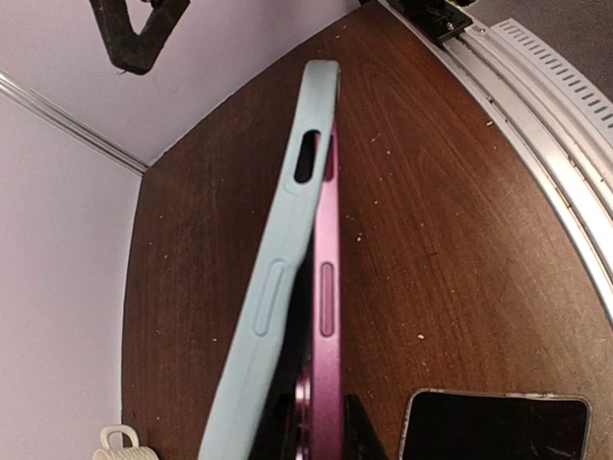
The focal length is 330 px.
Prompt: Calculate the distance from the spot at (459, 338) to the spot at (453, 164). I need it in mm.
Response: Close to 173 millimetres.

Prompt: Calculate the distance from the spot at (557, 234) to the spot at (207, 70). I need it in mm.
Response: Close to 727 millimetres.

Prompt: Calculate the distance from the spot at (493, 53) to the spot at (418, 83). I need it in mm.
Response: Close to 107 millimetres.

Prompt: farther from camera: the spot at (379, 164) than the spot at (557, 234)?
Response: Yes.

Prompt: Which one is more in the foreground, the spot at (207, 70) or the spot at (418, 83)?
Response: The spot at (418, 83) is closest.

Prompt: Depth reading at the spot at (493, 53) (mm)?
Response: 326 millimetres from the camera.

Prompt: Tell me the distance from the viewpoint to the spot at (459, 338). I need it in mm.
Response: Around 245 millimetres.

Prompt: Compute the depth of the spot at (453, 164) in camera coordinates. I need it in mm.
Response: 312 millimetres.

